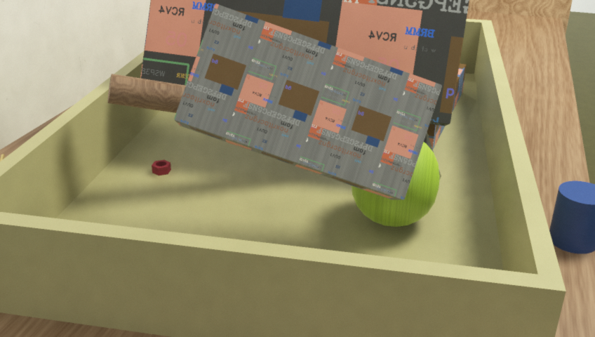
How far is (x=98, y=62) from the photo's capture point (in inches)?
41.14

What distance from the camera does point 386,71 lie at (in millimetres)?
489

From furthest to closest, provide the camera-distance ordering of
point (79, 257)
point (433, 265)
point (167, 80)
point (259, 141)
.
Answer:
point (167, 80) > point (259, 141) > point (79, 257) > point (433, 265)

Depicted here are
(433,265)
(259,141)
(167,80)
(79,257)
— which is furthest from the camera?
(167,80)

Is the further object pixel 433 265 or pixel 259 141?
pixel 259 141

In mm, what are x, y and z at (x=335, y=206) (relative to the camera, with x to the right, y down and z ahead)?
(34, 34, 601)

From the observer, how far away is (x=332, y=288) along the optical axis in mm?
409

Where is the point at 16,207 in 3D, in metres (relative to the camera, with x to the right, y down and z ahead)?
(-0.216, 0.030, 0.516)

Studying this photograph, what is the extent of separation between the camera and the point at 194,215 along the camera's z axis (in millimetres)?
584

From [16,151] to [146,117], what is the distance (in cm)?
23.7

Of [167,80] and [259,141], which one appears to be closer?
[259,141]

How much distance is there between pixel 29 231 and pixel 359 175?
227 millimetres

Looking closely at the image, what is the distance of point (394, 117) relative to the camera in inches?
19.23

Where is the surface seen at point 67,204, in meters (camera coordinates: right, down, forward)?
(-0.204, 0.032, 0.595)

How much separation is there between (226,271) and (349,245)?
0.509 ft

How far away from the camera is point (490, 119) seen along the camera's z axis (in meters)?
0.692

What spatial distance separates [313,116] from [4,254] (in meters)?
0.230

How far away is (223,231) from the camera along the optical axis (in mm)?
562

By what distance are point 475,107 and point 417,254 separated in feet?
1.106

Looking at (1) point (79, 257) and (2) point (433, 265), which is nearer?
(2) point (433, 265)

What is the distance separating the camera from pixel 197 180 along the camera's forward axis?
25.23 inches

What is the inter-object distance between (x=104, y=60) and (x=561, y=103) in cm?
67.8

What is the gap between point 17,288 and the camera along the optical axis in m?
0.457
